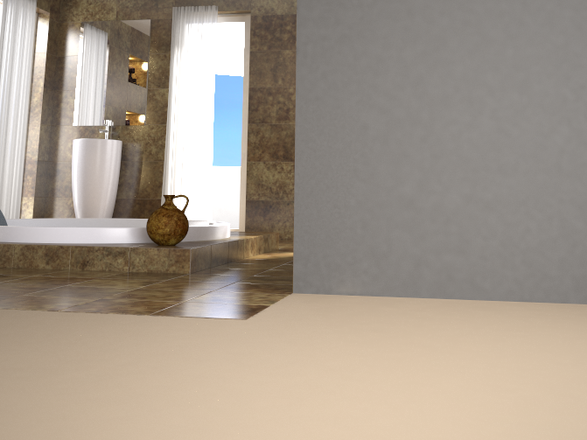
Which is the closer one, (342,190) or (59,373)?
(59,373)

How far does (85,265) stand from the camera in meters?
4.16

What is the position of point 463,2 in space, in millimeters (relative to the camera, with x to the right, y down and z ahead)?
(729, -913, 3116)

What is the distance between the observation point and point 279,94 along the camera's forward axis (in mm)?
7203

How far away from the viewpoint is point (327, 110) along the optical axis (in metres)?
3.25

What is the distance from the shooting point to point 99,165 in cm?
716

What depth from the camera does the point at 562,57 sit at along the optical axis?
304 cm

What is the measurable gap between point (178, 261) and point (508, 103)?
189cm

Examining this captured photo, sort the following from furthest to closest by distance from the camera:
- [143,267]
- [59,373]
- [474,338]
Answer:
[143,267] → [474,338] → [59,373]

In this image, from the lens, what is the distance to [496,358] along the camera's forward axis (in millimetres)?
2041

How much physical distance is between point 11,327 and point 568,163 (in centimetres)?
211

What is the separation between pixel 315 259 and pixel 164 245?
4.09 feet

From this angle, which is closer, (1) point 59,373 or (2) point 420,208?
(1) point 59,373

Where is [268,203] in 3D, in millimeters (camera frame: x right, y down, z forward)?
(-237, -161, 7252)

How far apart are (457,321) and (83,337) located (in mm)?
1177

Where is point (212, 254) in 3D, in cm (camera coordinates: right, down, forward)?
(-45, 18, 439)

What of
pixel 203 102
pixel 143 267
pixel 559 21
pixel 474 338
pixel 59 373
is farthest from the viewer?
pixel 203 102

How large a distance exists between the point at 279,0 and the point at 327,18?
13.6 ft

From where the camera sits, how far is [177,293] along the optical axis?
3.24 meters

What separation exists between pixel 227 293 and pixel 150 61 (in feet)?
15.6

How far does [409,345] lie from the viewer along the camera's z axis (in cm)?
219

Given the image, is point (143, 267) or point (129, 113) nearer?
point (143, 267)

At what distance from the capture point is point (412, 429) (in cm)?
144
